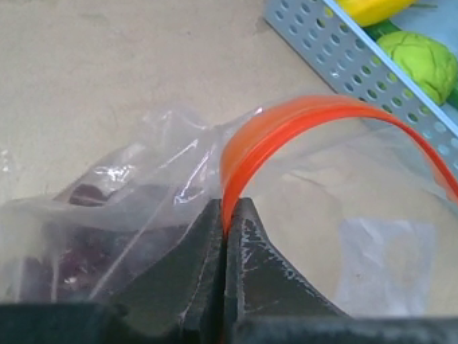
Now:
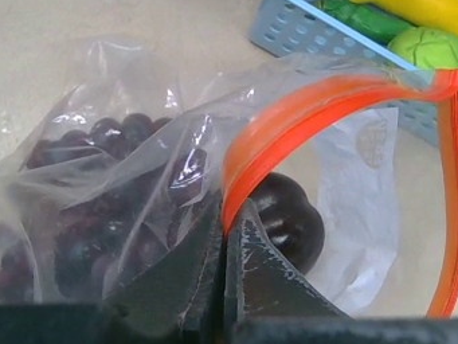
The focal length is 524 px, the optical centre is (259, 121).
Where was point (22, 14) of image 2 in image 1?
[25, 50]
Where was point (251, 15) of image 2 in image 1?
[256, 49]
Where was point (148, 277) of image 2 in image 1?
on the gripper
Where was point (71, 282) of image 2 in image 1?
hidden
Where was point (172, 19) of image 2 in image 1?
[176, 54]
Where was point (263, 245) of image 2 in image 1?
on the gripper
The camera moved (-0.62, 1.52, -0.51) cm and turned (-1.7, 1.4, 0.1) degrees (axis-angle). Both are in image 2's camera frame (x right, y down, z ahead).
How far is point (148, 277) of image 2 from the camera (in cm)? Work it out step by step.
Same point in image 1: it moves with the camera, so can't triangulate
Depth by eye: about 9.1 cm
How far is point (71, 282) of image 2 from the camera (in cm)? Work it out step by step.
Same point in image 1: hidden, so can't triangulate
Depth by eye: about 26.5 cm
